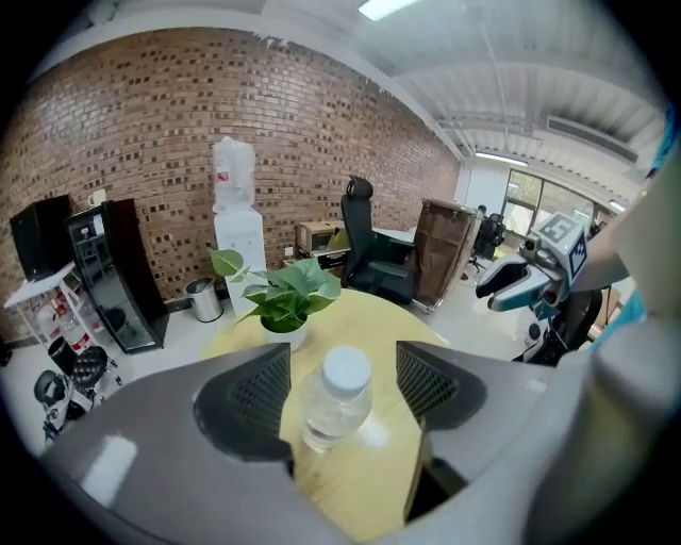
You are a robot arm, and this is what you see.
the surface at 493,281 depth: 20.6 centimeters
